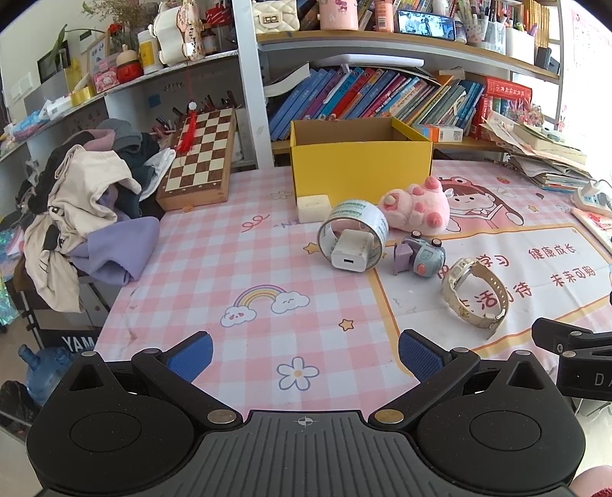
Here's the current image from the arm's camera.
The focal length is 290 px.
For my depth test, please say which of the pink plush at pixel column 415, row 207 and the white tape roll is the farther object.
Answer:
pink plush
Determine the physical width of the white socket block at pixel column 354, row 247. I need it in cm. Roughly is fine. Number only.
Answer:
4
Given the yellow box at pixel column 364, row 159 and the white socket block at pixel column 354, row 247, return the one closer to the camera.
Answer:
white socket block
